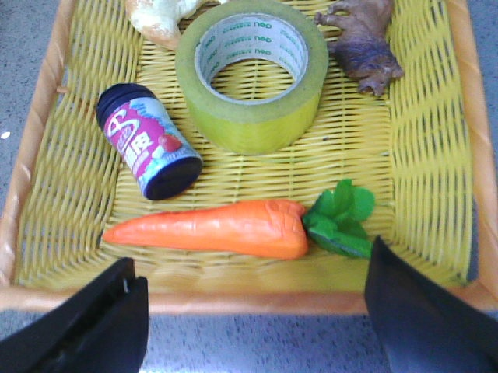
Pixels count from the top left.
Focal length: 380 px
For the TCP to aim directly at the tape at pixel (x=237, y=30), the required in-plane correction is 0.012 m to the left and 0.073 m up.
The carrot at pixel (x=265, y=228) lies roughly 0.121 m from the fingertips.
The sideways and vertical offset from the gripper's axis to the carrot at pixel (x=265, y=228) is 0.008 m to the right and 0.042 m down.
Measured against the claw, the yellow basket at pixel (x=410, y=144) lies right.
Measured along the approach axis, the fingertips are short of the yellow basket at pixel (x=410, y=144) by 0.170 m.
